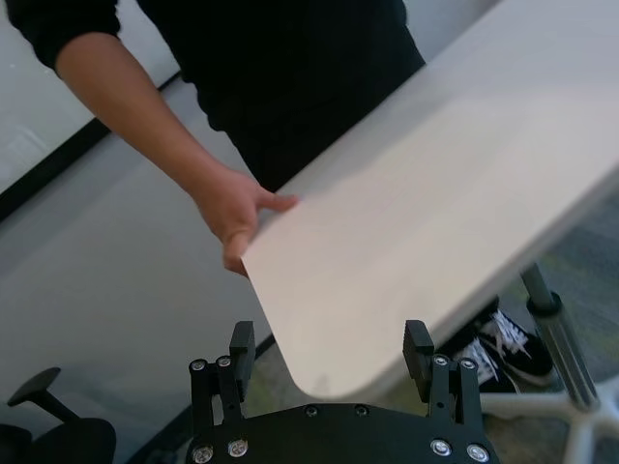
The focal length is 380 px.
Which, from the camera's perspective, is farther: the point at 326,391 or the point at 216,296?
the point at 216,296

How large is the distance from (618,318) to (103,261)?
1.456 meters

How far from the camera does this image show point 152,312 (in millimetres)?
1359

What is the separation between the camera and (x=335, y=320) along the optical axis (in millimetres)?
296

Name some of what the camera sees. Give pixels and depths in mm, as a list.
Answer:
- black chair (39,388): 1099 mm

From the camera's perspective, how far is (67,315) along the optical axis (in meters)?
1.247

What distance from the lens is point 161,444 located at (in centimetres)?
148.1

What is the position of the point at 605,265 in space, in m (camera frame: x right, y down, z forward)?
(0.808, 0.079, 1.009)

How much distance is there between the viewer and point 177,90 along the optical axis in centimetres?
113.9

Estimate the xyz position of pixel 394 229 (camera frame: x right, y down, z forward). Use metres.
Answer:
(0.078, -0.006, 0.334)

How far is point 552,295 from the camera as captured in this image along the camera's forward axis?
57.4 cm

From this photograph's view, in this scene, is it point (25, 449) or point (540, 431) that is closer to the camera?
point (540, 431)

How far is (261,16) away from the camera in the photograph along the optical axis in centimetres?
49.4

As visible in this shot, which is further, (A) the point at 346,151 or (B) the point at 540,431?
(B) the point at 540,431

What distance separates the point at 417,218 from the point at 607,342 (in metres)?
0.871

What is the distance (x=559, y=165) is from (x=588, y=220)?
3.568ft

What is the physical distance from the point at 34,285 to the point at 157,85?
28.74 inches

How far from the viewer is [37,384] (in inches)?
43.89
